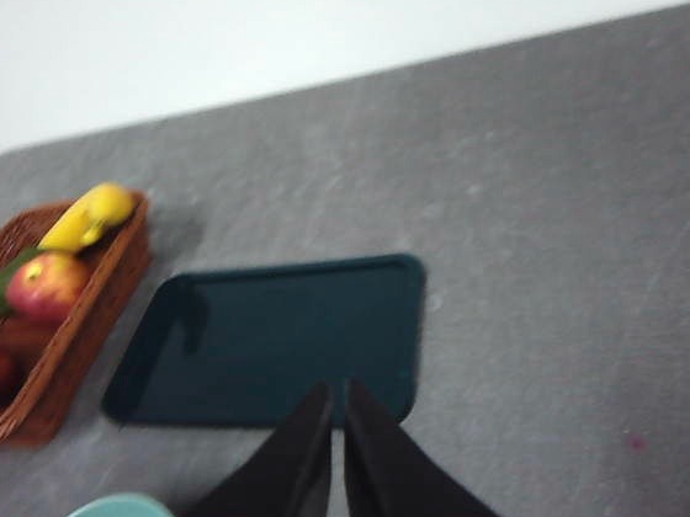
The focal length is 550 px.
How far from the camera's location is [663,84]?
1.776 ft

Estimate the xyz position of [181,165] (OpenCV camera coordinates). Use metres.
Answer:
(-0.215, -0.122, 0.729)

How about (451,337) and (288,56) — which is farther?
(288,56)

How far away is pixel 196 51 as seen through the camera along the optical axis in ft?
2.512

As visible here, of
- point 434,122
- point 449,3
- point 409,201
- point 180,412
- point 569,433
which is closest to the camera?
point 569,433

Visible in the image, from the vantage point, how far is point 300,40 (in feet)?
2.392

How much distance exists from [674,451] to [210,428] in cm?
30.9

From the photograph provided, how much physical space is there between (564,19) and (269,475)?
27.87 inches

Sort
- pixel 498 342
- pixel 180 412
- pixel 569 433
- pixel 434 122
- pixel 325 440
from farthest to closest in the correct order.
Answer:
pixel 434 122
pixel 180 412
pixel 498 342
pixel 569 433
pixel 325 440

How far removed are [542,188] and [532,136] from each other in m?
0.079

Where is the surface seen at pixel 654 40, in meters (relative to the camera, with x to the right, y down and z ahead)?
(0.326, -0.231, 0.596)

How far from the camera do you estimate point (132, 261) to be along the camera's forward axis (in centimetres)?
55.8

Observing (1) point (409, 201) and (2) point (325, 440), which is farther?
(1) point (409, 201)

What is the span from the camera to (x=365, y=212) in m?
0.547

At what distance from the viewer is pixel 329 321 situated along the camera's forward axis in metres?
0.457

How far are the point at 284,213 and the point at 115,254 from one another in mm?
171

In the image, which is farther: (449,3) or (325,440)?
(449,3)

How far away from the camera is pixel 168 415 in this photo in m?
0.439

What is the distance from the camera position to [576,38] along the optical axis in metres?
0.647

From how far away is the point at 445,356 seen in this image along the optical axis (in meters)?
0.405

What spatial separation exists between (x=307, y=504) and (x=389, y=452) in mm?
15

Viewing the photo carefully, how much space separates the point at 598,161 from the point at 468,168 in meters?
0.113

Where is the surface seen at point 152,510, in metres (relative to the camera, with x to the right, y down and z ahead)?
(-0.114, 0.149, 0.325)
